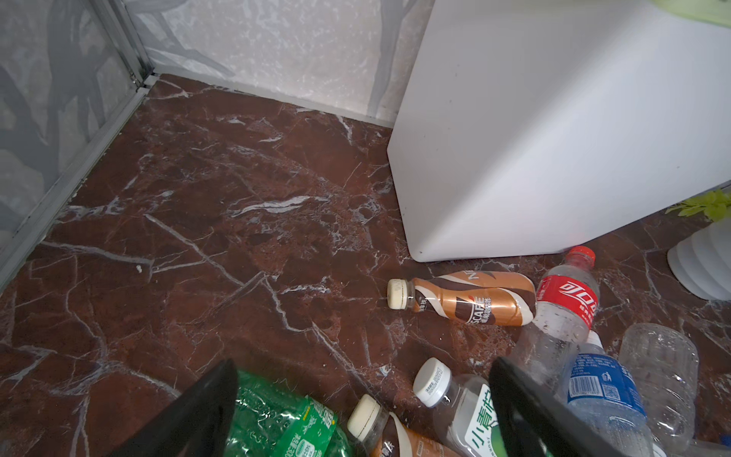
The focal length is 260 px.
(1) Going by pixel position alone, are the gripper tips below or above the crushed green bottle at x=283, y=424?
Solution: above
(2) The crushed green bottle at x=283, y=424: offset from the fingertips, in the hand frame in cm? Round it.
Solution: left 6 cm, down 14 cm, forward 6 cm
